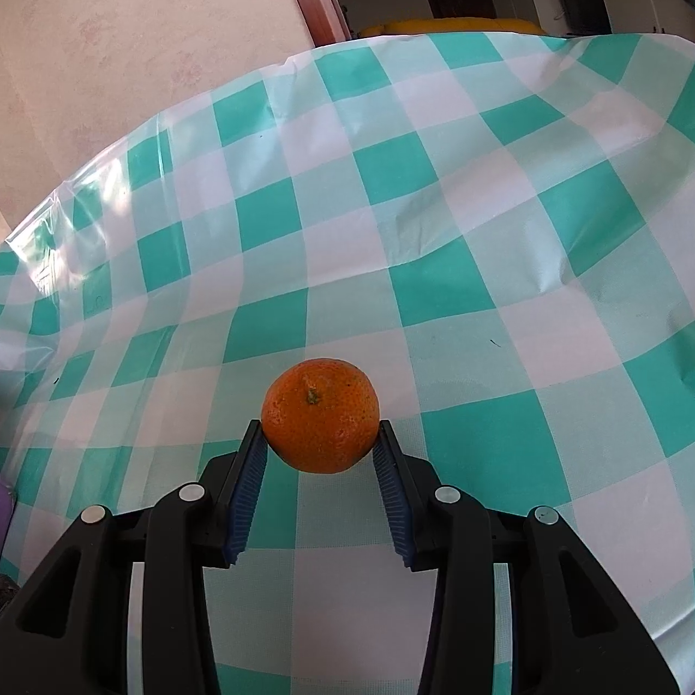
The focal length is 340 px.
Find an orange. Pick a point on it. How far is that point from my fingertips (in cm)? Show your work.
Where the fingertips would meet: pixel (323, 440), depth ≈ 12.9 cm
Orange: pixel (318, 418), depth ≈ 10.3 cm
Forward = object depth − fingertip depth = 10.3 − 12.9 = -2.6 cm
Right of the fingertips ≈ -0.2 cm
Down from the fingertips ≈ -1.5 cm
Straight-line distance = √(forward² + right² + down²) = √((-2.6)² + (-0.2)² + (-1.5)²) = 3.0 cm
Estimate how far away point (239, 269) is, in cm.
27.1
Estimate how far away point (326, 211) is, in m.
0.251
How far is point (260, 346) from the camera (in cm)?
21.0
